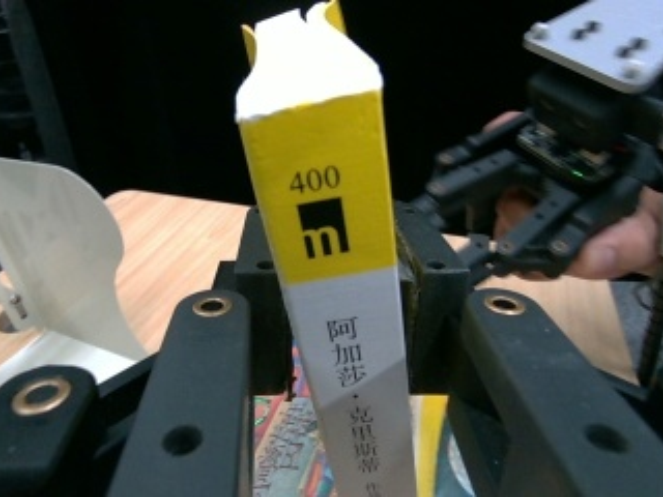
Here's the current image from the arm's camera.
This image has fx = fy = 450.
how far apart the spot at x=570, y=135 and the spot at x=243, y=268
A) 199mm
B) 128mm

A)

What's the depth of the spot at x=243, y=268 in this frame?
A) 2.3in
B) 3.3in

B)

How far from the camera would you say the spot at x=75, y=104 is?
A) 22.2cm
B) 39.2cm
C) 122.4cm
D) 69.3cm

C)

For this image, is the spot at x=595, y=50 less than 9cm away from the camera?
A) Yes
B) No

B)

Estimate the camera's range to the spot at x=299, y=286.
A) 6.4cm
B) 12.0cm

A)

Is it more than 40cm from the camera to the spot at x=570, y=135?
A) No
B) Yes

A)

